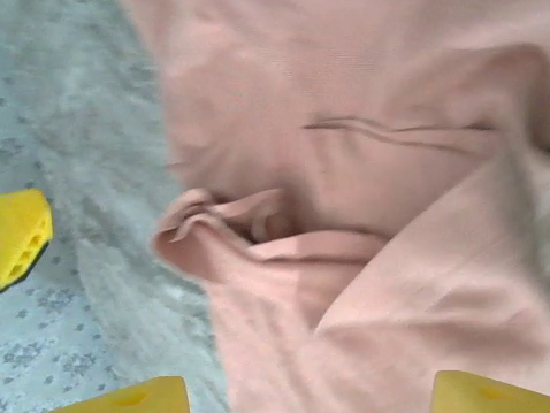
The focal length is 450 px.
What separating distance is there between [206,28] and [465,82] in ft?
0.479

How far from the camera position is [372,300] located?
167mm

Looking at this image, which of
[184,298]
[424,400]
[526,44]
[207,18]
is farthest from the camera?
[184,298]

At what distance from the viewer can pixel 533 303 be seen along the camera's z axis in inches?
5.20

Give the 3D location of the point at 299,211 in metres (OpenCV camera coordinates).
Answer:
(0.012, 0.002, 0.217)

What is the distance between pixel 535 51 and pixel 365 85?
5.9 centimetres

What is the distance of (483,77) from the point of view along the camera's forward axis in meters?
0.132

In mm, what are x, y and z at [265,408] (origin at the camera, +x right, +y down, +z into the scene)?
(-7, 144, 313)

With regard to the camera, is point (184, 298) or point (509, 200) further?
point (184, 298)

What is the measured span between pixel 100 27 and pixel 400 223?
0.294 meters

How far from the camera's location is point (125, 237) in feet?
1.512

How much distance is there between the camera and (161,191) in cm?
36.6

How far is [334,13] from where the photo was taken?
0.168 metres

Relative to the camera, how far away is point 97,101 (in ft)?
1.333

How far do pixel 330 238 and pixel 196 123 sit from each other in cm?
11.8

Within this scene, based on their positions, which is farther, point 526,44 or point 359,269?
point 359,269

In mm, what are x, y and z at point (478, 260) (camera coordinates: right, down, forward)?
(63, 17, 134)

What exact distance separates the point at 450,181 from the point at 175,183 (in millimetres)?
237

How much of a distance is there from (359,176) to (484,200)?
0.061m

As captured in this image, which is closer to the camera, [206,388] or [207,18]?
[207,18]

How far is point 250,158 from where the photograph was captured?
0.238m

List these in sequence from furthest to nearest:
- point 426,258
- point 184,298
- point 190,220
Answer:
point 184,298
point 190,220
point 426,258

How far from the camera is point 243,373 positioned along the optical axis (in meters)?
0.323
